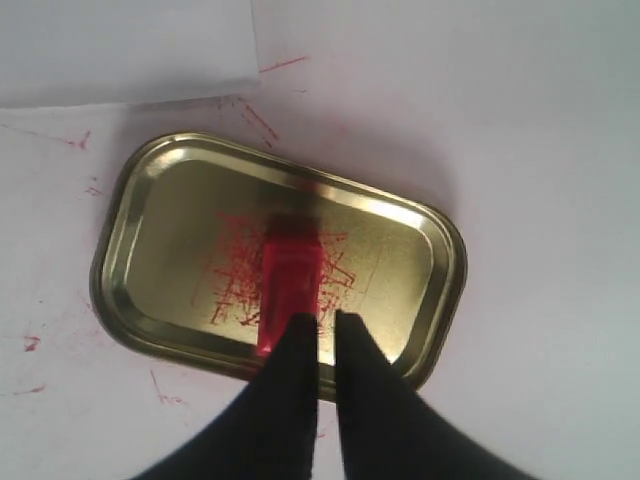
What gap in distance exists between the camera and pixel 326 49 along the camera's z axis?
182 millimetres

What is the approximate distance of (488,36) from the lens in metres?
0.187

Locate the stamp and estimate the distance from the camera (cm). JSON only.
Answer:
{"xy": [291, 264], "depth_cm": 17.1}

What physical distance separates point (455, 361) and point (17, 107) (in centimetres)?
19.2

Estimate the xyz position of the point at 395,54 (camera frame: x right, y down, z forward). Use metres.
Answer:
(0.029, -0.061, 0.185)

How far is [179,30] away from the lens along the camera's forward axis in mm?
175

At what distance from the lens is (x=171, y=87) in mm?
177

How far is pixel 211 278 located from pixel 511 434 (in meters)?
0.141

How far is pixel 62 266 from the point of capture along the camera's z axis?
0.598 ft

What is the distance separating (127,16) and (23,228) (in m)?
0.085

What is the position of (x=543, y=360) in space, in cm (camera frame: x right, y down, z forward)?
(9.3, 5.9, 20.6)

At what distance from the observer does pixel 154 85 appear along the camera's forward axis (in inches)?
6.96

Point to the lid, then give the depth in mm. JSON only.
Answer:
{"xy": [113, 251], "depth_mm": 178}

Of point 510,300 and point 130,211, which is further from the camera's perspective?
point 510,300

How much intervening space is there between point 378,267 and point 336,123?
5.8 cm

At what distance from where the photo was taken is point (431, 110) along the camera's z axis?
0.189 m

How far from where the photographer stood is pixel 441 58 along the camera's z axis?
187 mm
